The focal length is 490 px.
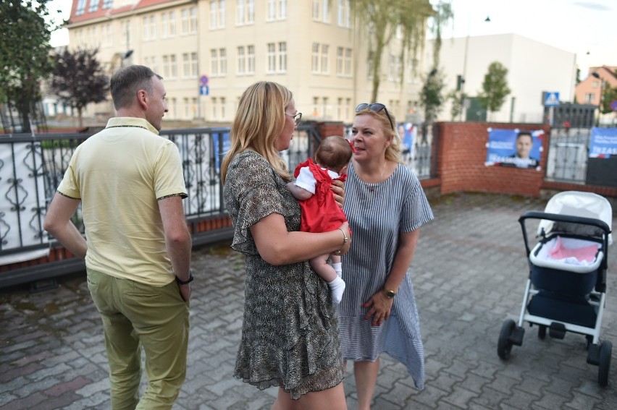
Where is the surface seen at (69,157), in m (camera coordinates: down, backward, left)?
(-0.57, -5.87, 2.86)

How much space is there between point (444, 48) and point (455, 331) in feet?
232

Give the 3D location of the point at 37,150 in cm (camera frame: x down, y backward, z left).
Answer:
(-61, -550, 305)

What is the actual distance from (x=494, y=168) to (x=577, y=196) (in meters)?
8.59

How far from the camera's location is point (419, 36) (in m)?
41.1

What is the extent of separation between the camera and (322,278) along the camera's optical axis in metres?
2.14

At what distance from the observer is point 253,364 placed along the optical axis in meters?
2.17

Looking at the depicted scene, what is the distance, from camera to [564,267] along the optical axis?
3.90 m

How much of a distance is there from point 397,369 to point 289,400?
1957mm

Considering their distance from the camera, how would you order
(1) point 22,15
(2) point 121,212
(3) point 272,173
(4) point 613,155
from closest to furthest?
(3) point 272,173
(2) point 121,212
(1) point 22,15
(4) point 613,155

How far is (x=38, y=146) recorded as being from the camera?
5.50m

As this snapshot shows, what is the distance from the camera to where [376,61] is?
1599 inches

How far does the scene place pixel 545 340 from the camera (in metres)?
4.58

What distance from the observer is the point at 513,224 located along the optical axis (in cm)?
959

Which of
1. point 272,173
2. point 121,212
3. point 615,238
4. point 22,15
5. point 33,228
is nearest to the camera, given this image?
point 272,173

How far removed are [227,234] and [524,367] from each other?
15.9 feet

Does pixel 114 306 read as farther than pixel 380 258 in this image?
No

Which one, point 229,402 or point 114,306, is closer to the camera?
point 114,306

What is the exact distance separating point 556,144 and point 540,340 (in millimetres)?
9255

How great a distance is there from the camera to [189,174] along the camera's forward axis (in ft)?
23.4

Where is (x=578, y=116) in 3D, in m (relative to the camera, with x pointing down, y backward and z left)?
(-5.26, -29.12, -16.09)

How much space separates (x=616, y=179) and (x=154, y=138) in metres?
11.6

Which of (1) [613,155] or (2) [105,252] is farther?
(1) [613,155]
